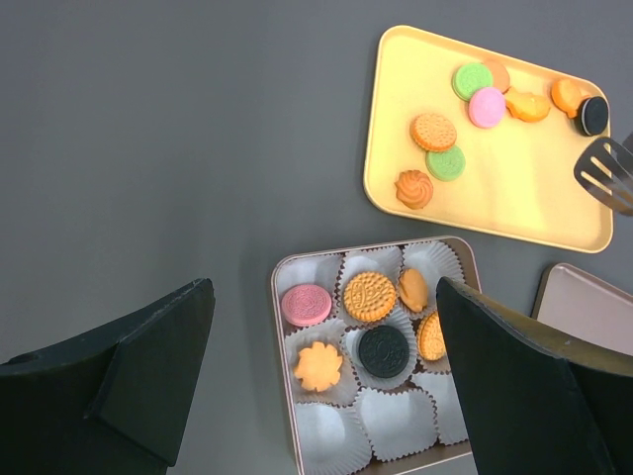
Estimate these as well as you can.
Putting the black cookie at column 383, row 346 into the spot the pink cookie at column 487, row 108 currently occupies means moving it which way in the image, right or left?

right

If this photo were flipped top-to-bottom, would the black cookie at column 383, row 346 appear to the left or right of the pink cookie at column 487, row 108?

left

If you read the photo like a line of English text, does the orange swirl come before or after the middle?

after

